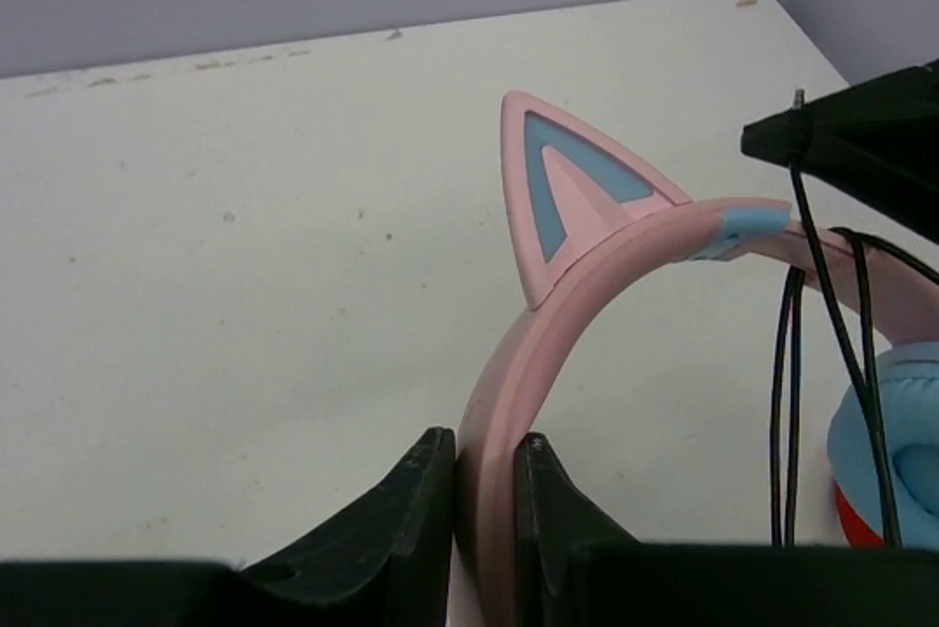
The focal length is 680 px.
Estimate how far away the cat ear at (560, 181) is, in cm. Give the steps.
True size: about 3.9 cm
Edge pixels: (504, 100), (601, 240)
Size in pixels = sqrt((601 - 504)^2 + (240 - 100)^2) = 170 px
Depth = focal length * true size / size in pixels = 680 * 3.9 / 170 = 15.6 cm
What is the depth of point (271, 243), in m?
0.46
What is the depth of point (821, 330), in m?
0.54
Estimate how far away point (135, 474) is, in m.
0.37
